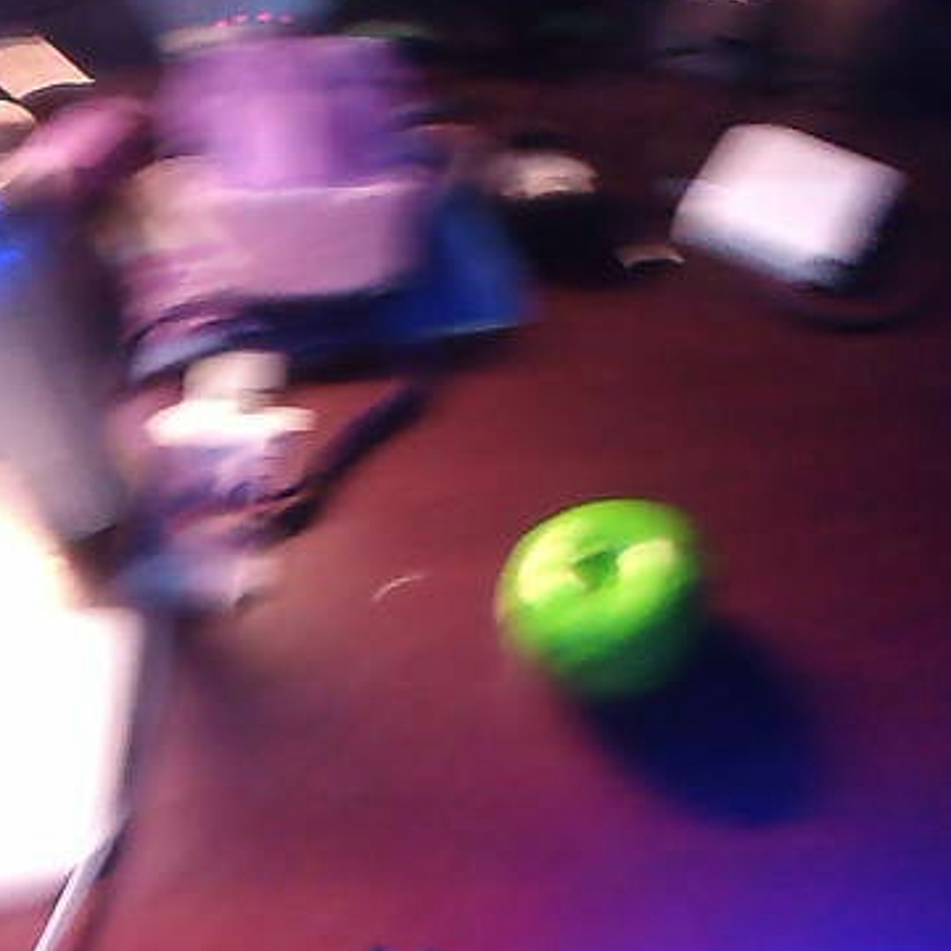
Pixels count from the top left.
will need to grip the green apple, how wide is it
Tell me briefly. In reality, the green apple is 82 mm wide.
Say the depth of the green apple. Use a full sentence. By my estimate, the green apple is 472 mm from the camera.
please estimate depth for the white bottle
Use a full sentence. Looking through the camera, the white bottle is about 468 mm away.
